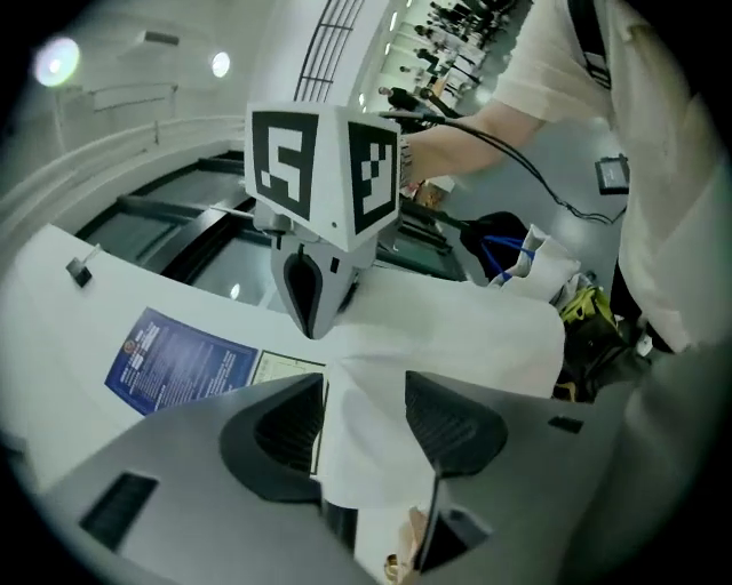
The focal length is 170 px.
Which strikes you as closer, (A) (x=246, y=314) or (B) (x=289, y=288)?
(B) (x=289, y=288)

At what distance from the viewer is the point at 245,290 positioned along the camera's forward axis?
1.010 metres

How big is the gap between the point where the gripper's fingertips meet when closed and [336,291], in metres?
0.066

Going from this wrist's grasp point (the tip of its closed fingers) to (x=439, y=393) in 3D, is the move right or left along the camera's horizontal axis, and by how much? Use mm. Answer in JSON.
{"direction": "right", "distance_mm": 24}

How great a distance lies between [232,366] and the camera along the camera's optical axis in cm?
38.0

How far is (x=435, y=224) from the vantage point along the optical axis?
109.52 inches

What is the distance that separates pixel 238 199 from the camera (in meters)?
1.399

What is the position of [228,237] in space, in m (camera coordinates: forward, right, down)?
(1.243, -1.191, -0.467)

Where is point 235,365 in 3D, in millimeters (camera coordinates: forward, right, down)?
(384, -353, 204)

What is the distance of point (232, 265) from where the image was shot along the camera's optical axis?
109.9 centimetres

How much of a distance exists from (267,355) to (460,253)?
7.953 feet

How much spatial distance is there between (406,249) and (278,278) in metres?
1.845

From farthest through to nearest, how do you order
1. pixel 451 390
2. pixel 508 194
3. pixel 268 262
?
pixel 508 194
pixel 268 262
pixel 451 390

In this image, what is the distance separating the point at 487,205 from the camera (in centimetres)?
187.2

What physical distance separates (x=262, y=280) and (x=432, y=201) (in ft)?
9.880

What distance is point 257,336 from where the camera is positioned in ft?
1.517

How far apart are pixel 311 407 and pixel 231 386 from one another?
45.9cm

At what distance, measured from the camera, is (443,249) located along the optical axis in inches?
89.85

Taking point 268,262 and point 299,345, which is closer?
point 299,345

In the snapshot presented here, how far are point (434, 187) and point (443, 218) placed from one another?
2.938 meters

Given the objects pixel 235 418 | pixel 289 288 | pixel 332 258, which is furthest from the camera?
pixel 289 288

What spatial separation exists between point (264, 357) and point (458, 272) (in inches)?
86.15

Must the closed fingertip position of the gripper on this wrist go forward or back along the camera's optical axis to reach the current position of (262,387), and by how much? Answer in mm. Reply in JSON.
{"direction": "back", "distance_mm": 48}

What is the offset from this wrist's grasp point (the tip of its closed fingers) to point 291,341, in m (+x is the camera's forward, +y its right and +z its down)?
(0.385, -0.234, 0.102)

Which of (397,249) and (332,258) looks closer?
(332,258)

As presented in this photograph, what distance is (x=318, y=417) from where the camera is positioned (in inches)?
3.22

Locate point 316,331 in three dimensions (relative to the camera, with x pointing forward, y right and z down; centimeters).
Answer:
(16.2, -4.7, 4.0)
